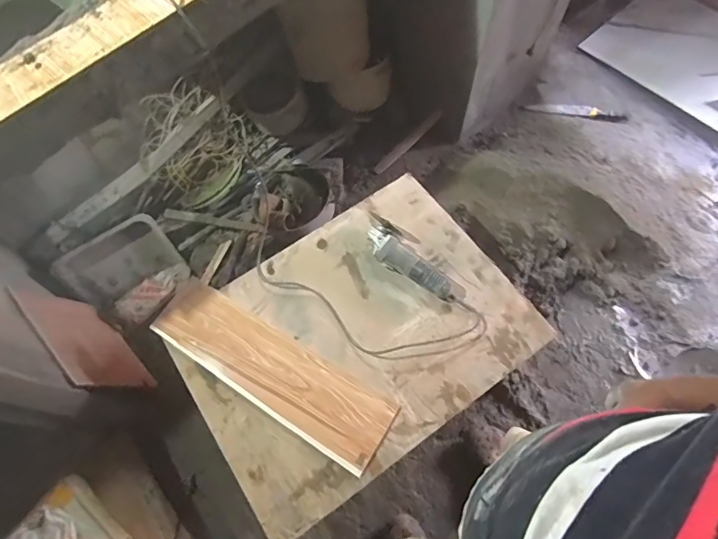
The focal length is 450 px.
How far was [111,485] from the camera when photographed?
1.31m

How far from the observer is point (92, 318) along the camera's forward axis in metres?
1.45

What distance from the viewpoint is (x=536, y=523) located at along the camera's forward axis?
31.3 centimetres

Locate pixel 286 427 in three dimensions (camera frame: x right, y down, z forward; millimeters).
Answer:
(-166, 360, 1029)

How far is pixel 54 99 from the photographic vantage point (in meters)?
0.73

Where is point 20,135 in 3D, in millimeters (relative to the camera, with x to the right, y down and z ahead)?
(-557, -220, 740)

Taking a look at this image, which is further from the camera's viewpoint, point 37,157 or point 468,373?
point 468,373

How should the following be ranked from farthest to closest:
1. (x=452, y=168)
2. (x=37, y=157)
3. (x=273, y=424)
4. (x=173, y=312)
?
(x=452, y=168) → (x=173, y=312) → (x=273, y=424) → (x=37, y=157)

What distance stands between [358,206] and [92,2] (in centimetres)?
73.2

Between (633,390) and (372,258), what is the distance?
2.239 ft

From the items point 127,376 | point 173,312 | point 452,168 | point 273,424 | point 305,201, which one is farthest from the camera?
point 452,168

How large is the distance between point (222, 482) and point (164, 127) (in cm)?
117.7

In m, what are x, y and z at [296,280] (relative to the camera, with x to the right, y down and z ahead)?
(-0.166, 0.028, 1.187)

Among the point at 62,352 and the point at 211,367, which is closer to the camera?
the point at 211,367

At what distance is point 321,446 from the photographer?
1.00 m

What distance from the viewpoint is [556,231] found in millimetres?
1520

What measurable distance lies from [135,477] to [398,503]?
0.80 meters

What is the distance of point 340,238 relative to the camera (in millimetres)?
1228

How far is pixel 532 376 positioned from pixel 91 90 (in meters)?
1.37

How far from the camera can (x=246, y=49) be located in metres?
1.52

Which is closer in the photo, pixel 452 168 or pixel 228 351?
pixel 228 351

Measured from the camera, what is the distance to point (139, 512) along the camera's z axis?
4.300 feet

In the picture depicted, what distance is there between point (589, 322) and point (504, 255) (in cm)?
36.7
